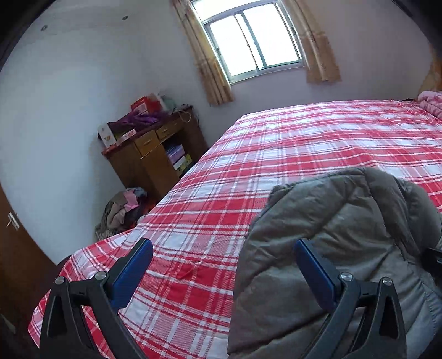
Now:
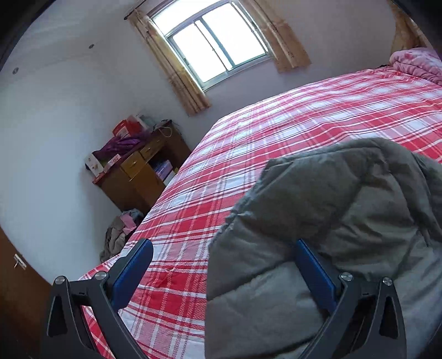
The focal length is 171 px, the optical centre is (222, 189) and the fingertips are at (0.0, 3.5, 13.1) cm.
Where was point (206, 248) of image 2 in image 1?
[238, 245]
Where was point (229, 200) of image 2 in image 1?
[261, 202]
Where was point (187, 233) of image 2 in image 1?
[215, 226]
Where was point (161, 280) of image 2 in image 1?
[185, 272]
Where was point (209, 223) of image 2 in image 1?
[241, 221]
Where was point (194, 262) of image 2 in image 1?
[224, 258]
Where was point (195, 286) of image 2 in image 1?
[225, 283]
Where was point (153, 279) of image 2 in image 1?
[174, 270]
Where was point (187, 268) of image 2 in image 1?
[216, 263]
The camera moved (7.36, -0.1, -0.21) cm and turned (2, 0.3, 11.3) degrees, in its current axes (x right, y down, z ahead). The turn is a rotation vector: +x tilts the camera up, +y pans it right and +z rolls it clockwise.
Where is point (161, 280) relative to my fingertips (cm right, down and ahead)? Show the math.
Match in image 1: (185, 272)
Lens distortion: too large to triangulate
Depth by eye ≈ 26.3 cm
Right of the camera ≈ -11.0 cm
Down from the camera ≈ 16.3 cm
Offset = (right, down, depth) - fingertips = (-11.0, 16.3, 26.3) - (0.0, 3.5, 13.1) = (-11.0, 12.8, 13.2) cm
Between the fingers? no
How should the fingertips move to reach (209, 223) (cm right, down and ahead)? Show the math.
Match in image 1: (241, 221)
Lens distortion: small
With the camera's turn undone = (241, 221) rotated by (-2, -0.3, -11.3) degrees = (247, 223)
Parallax in x = 247 - 209 = 38 px
Pixels from centre = 247 - 222 = 25 px
Depth = (focal length * move right - pixels from centre * move ahead) / parallax = (171 * 7.36 - 25 * (-0.21)) / 38 = (1258.56 - (-5.25)) / 38 = 1263.81 / 38 = 33.3 cm
Right of the camera ≈ -2.7 cm
Down from the camera ≈ 6.7 cm
Offset = (right, down, depth) - fingertips = (-2.7, 6.7, 33.3) - (0.0, 3.5, 13.1) = (-2.7, 3.2, 20.2) cm
Between the fingers? no
